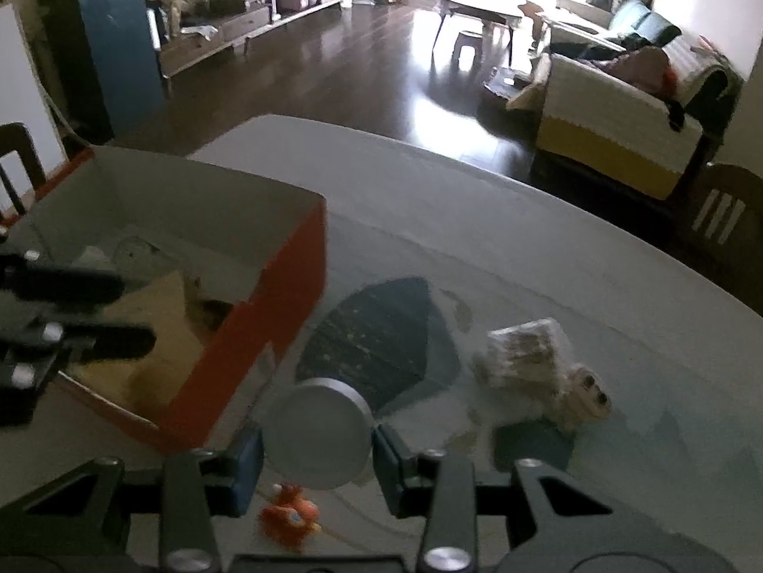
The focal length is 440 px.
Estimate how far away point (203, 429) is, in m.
0.27
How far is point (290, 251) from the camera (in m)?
0.30
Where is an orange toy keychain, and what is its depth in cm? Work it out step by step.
Position in the image: (288, 520)
Edges: (271, 504), (319, 531)
Span in pixels = √((319 - 271)² + (531 - 504)²) = 55 px
Real span ≈ 3.7 cm
Distance = focal length × real span / span in pixels = 440 × 3.7 / 55 = 29.6 cm
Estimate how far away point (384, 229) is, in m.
0.45
